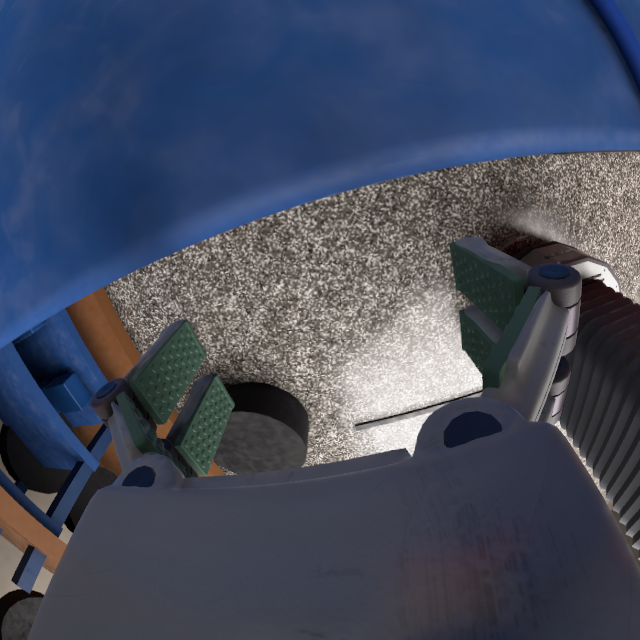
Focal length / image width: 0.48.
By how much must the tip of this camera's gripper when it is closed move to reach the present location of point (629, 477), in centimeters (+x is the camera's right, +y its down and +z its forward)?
(70.8, 35.6, 25.3)

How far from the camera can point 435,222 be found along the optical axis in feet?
3.03

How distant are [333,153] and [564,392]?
0.12 meters

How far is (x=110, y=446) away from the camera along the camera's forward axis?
1.38m

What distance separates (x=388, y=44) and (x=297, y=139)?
57 millimetres

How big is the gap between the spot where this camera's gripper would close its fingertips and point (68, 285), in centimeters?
15.1

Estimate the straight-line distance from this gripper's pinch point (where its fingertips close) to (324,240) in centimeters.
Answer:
87.5

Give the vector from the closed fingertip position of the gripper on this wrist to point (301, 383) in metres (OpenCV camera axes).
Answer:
(-0.078, 0.248, 1.090)

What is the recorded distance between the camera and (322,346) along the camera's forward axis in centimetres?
113.9

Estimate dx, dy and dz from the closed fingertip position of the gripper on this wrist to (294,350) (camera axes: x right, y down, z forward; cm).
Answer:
(-9.9, 10.8, 102.1)

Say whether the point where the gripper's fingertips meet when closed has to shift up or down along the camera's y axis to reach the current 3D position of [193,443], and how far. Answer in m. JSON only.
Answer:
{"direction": "down", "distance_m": 0.042}

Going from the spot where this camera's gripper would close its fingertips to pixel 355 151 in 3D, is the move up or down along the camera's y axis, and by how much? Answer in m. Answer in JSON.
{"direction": "up", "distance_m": 0.072}

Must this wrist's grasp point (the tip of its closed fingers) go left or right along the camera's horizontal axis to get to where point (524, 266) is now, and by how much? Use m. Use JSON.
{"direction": "right", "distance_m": 0.055}

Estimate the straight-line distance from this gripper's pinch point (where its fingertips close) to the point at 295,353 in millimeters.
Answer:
1038

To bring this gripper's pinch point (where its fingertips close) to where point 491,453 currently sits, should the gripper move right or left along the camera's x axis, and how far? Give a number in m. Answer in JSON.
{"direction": "right", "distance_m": 0.017}

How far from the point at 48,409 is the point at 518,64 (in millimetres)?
1216

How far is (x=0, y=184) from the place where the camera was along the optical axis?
0.10 metres

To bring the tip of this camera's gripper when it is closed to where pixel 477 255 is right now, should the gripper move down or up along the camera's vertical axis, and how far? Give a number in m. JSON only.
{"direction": "up", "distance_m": 0.027}

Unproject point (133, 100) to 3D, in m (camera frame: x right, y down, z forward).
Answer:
(-0.083, -0.097, 0.095)

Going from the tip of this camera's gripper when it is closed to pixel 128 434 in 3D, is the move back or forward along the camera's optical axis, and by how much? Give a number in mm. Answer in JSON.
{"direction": "back", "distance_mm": 68}
